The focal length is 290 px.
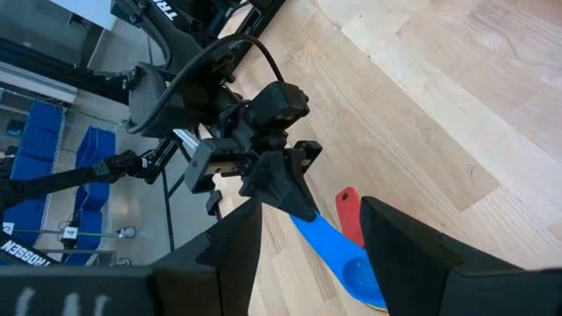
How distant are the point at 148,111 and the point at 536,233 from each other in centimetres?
38.4

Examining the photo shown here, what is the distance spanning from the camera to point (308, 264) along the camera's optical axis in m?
0.428

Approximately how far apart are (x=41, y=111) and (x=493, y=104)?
4446 mm

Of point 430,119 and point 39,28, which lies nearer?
point 430,119

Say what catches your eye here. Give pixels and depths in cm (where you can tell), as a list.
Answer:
- blue measuring cup (337, 254)
- red handle (350, 215)
- wooden tabletop (457, 105): 33.4 cm

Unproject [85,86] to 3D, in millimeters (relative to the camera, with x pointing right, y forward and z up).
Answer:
(-424, 606, 160)

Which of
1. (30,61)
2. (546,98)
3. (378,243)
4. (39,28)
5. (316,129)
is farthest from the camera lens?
(39,28)

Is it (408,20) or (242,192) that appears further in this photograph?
(408,20)

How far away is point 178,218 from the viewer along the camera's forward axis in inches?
97.05

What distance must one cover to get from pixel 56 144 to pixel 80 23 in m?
2.527

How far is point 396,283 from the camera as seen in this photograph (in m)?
0.078

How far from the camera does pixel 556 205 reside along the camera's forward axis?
0.256 meters

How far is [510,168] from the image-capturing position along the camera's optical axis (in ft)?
0.934

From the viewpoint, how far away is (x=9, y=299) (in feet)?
0.119

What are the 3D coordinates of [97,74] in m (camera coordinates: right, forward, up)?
(-0.400, 0.607, 0.187)

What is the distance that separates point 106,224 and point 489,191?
3593 mm

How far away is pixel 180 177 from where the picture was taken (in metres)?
2.610

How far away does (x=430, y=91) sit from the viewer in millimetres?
359
